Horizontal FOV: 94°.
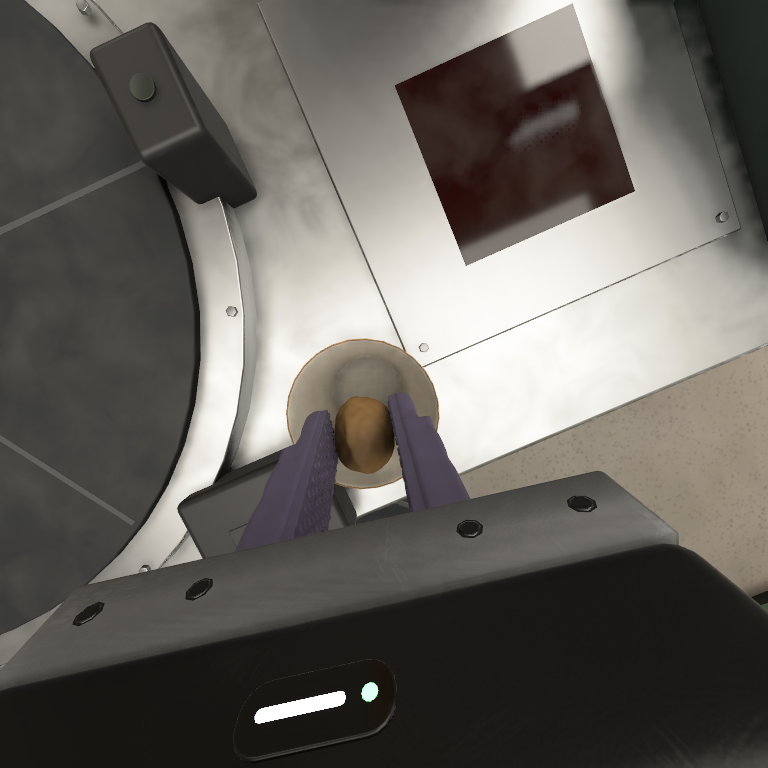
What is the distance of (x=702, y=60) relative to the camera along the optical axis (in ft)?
0.889

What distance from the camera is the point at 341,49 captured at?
10.24 inches

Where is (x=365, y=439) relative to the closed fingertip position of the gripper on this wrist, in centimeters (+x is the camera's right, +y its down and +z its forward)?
(0.2, 0.5, -2.2)

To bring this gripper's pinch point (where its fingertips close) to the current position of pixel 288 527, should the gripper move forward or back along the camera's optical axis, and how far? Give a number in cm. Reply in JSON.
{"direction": "back", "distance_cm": 8.9}

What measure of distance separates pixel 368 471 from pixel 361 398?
35mm

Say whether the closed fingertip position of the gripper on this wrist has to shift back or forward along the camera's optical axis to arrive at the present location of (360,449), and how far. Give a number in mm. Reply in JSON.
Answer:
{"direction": "back", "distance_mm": 23}

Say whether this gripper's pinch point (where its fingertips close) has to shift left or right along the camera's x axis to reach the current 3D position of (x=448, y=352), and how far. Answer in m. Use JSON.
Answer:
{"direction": "right", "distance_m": 0.062}

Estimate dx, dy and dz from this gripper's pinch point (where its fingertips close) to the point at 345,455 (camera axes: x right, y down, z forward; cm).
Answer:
(-0.7, 1.3, -1.9)

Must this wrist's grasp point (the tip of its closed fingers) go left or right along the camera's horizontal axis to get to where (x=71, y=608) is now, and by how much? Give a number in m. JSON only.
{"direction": "left", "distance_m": 0.048}

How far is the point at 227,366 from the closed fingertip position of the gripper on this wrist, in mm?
135

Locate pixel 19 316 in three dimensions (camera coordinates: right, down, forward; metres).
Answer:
(-0.249, -0.046, 0.245)

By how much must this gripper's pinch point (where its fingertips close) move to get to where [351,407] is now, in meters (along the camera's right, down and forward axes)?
(-0.005, -0.009, -0.013)

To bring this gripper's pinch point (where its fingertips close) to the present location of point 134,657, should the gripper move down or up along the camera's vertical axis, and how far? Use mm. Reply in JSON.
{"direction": "down", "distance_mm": 22}

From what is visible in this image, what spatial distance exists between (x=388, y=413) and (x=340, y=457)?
31mm

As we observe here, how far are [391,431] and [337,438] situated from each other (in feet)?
0.085

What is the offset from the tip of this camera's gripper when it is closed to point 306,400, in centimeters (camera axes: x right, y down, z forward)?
(-3.7, -1.0, 3.9)

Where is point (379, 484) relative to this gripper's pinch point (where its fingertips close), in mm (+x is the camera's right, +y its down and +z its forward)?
(8, 36, 17)

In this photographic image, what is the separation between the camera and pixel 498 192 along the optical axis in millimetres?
273

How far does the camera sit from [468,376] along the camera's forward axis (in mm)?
295

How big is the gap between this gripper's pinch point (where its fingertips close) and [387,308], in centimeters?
12.7
